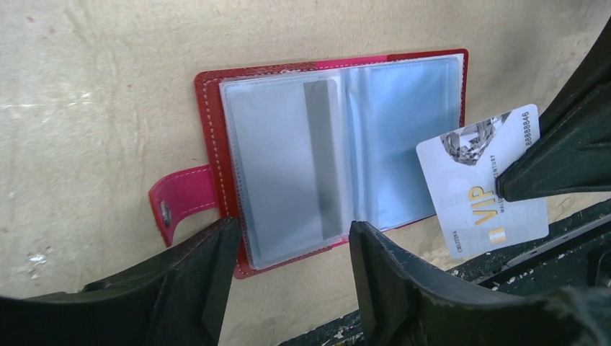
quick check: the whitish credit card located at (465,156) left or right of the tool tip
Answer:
right
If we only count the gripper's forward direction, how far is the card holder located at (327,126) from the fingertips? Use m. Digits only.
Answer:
0.043
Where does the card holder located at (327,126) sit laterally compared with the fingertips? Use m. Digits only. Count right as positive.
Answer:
0.017
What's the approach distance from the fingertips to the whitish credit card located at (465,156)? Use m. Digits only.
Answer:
0.024
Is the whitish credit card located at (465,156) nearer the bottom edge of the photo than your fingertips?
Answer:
no
